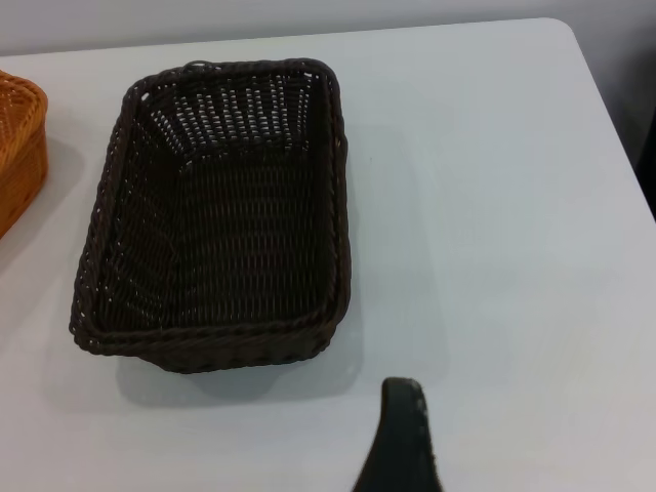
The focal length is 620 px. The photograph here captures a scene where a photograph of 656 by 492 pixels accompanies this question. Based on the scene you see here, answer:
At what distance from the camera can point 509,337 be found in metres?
0.50

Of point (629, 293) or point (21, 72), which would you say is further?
point (21, 72)

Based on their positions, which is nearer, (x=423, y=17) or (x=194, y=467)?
(x=194, y=467)

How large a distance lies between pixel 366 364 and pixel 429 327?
6.2 cm

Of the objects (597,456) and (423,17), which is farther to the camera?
(423,17)

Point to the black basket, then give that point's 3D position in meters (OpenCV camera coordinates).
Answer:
(220, 215), at (-0.094, -0.033, 0.580)

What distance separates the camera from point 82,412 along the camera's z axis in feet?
1.60

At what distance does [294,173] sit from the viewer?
0.60m

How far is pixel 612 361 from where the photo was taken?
1.597 ft

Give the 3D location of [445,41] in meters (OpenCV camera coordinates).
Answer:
(0.138, -0.236, 0.706)

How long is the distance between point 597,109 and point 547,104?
0.05 m

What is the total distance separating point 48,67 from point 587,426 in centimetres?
65.9

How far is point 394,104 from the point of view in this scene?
655 mm

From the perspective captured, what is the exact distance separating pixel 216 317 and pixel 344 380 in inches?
4.71

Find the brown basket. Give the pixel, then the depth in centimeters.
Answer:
[17,145], 55.0 centimeters

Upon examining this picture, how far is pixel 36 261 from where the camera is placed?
567 millimetres

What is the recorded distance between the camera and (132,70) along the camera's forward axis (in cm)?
70.5

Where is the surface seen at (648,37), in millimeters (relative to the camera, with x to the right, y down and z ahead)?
(409, -269, 789)

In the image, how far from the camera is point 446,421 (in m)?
0.10
